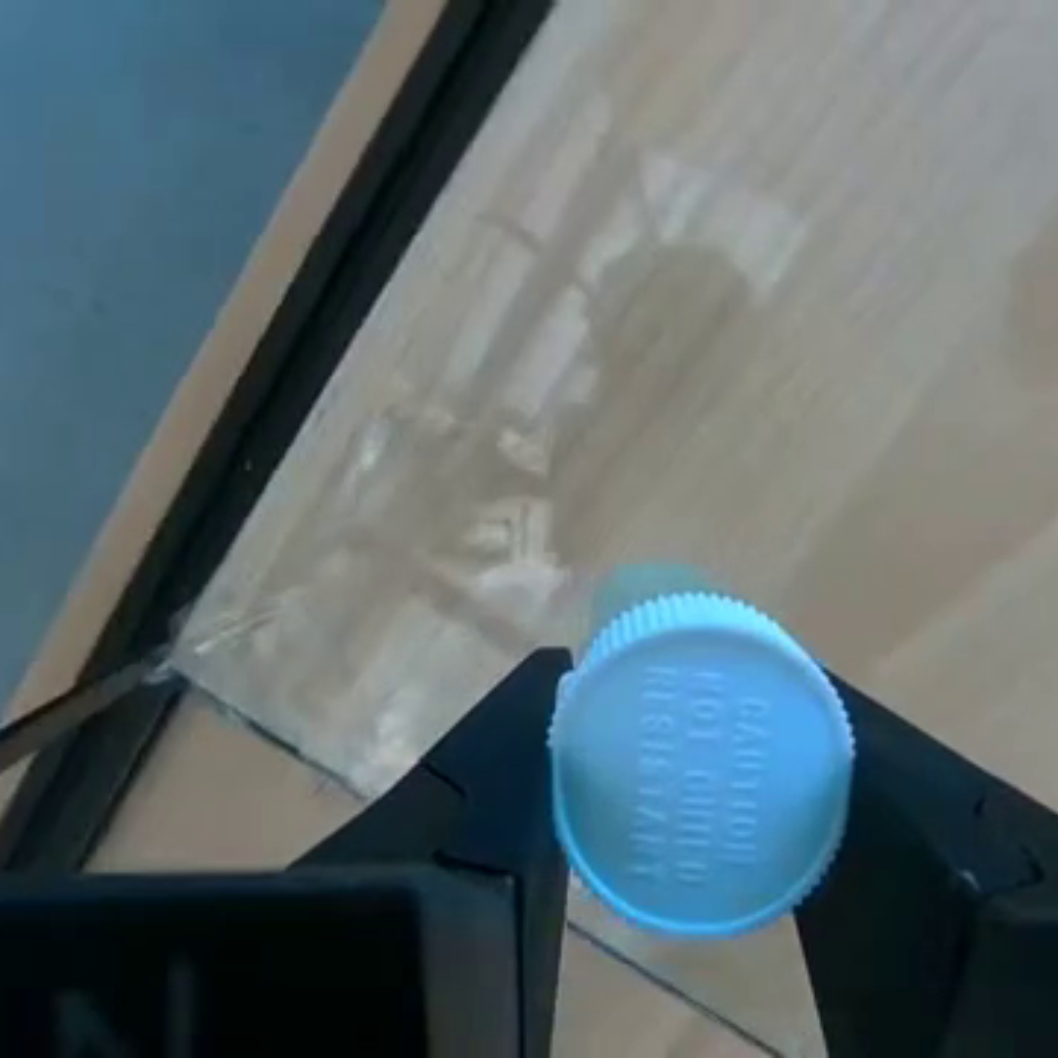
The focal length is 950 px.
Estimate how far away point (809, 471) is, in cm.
17.8
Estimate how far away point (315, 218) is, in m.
0.20
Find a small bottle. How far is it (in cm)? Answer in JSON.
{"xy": [700, 756], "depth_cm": 7.7}
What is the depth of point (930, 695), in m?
0.19
